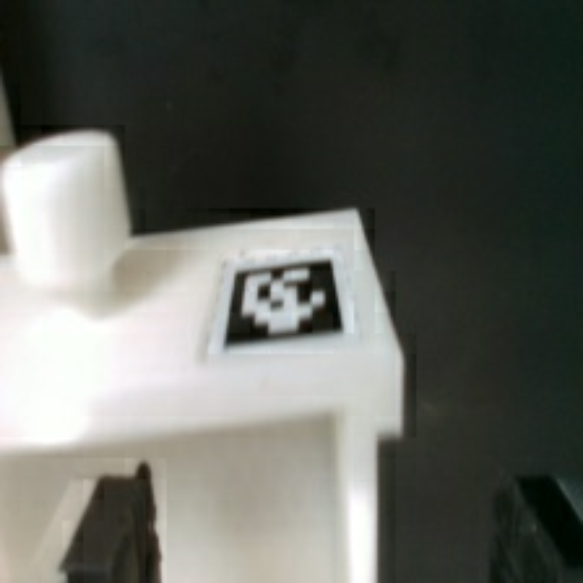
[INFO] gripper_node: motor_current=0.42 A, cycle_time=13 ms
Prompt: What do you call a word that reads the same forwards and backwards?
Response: It's called a palindrome.

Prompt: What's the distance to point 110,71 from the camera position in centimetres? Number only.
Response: 13.8

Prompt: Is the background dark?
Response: Yes, nearly black.

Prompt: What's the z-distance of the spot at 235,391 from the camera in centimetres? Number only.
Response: 6.2

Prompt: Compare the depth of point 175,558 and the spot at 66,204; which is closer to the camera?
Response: spot at 66,204

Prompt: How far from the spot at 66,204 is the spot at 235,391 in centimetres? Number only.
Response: 3.4

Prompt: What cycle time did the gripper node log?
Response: The logged cycle time was 13 ms.

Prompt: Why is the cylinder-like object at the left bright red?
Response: It isn't red, it's white.

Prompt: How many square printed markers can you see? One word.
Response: One

